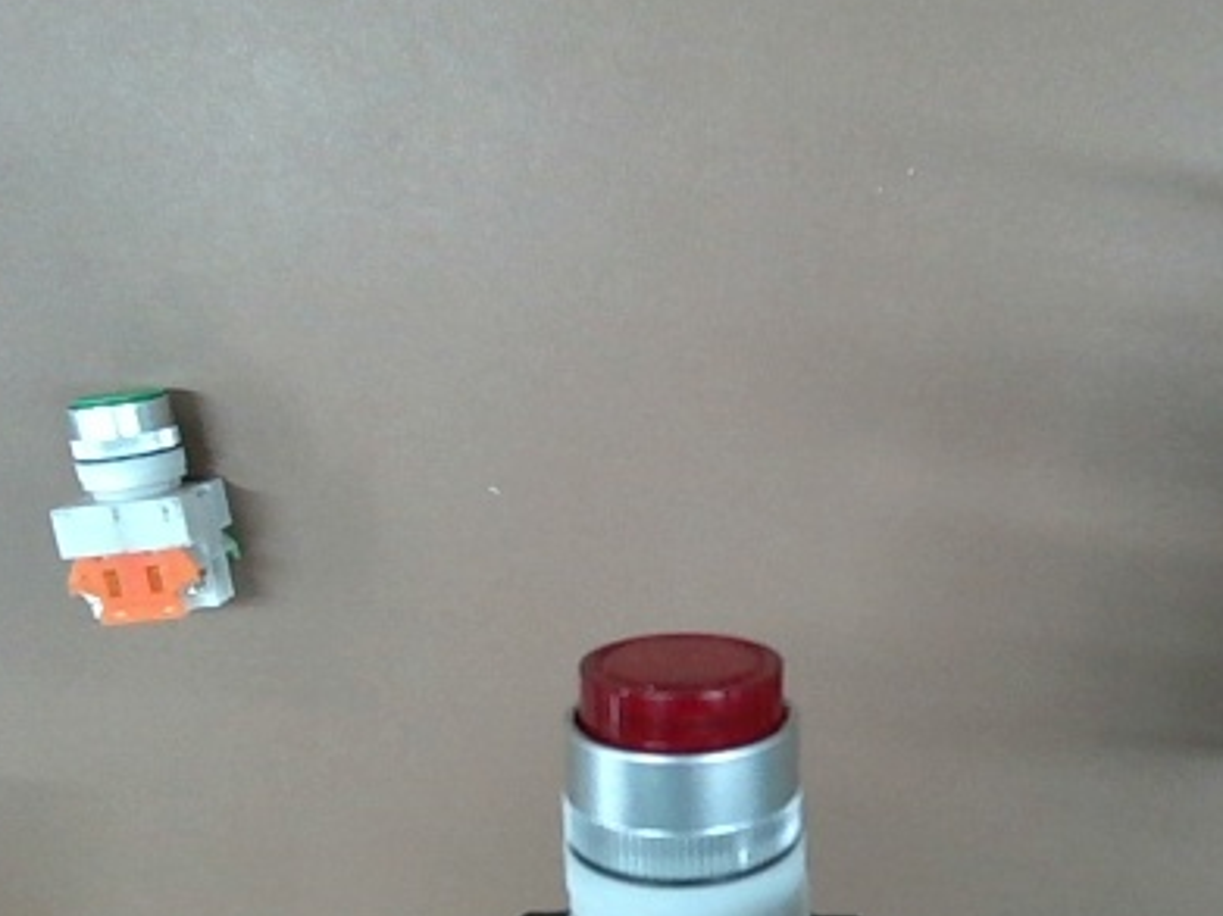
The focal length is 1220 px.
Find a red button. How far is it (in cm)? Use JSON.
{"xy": [661, 695], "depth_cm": 13.0}
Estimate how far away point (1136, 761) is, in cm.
38.3
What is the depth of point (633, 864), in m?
0.13
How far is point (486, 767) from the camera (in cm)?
38.1
